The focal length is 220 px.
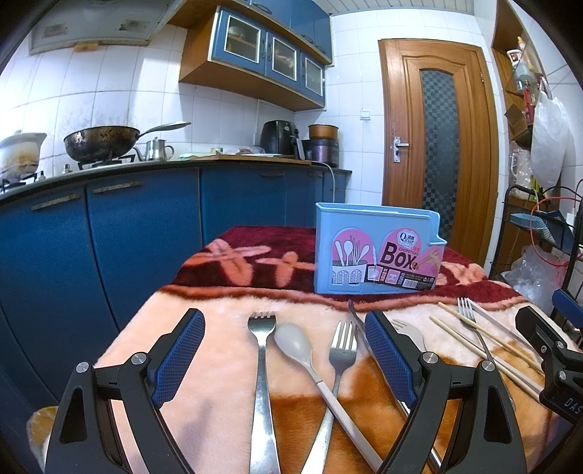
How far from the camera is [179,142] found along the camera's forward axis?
1.037 metres

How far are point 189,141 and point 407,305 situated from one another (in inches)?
50.55

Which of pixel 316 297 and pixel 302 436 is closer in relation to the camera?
pixel 302 436

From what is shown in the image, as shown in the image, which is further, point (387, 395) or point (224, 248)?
point (224, 248)

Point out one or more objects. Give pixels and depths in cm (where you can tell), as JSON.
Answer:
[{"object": "pale spoon", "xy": [295, 339], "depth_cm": 18.2}, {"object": "wok", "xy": [100, 140]}]

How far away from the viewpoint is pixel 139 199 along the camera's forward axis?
53.5cm

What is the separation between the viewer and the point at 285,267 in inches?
13.61

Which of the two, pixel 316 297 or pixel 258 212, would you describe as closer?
pixel 316 297

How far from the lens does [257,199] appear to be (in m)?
0.933

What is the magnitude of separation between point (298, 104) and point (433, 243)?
168.7 centimetres

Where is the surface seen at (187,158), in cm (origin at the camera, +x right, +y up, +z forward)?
(-49.6, 45.6, 98.4)

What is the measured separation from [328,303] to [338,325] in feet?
0.134

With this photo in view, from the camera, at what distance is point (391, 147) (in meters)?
1.304

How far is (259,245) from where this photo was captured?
0.445 m

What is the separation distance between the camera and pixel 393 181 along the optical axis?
4.431 feet

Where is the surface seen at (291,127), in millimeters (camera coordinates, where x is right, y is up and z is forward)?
(30, 764, 1260)

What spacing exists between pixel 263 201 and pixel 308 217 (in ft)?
1.299

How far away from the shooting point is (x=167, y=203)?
0.614m
